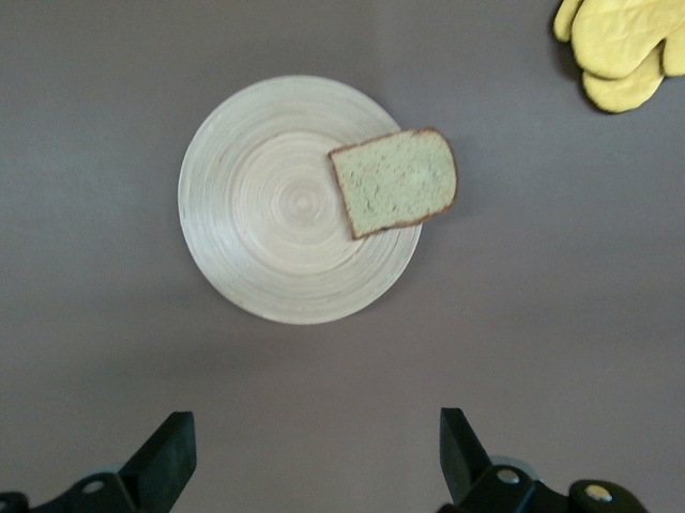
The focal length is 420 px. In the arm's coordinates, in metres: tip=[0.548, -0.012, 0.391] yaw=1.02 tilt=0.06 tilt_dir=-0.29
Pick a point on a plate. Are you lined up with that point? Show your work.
Plate: at (264, 224)
Going straight down, the gripper lands at: (333, 264)
Gap right in the image ≈ -0.089 m
Gap up in the image ≈ 0.053 m
Image right, in the arm's axes = (cos(yaw), sin(yaw)) = (cos(1.02), sin(1.02)) = (0.523, 0.852)
Image up, in the arm's axes = (-sin(yaw), cos(yaw)) = (-0.852, 0.523)
Move = gap right × image right + gap up × image up = -0.089 × (0.523, 0.852) + 0.053 × (-0.852, 0.523) = (-0.092, -0.048) m
New position = tip + move = (0.548, -0.012) + (-0.092, -0.048) = (0.456, -0.060) m
Length of the move = √((-0.092)² + (-0.048)²) = 0.104 m
Lined up (within 0.02 m)? 0.104 ≥ 0.02, so no
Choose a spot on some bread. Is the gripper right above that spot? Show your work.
Bread: at (396, 179)
Going straight down, the gripper lands at: (333, 264)
Gap right in the image ≈ 0.078 m
Gap up in the image ≈ 0.108 m
Image right, in the arm's axes = (cos(yaw), sin(yaw)) = (cos(1.02), sin(1.02)) = (0.523, 0.852)
Image up, in the arm's axes = (-sin(yaw), cos(yaw)) = (-0.852, 0.523)
Move = gap right × image right + gap up × image up = 0.078 × (0.523, 0.852) + 0.108 × (-0.852, 0.523) = (-0.051, 0.123) m
New position = tip + move = (0.548, -0.012) + (-0.051, 0.123) = (0.497, 0.111) m
Length of the move = √((-0.051)² + 0.123²) = 0.133 m
Lined up (within 0.02 m)? 0.133 ≥ 0.02, so no
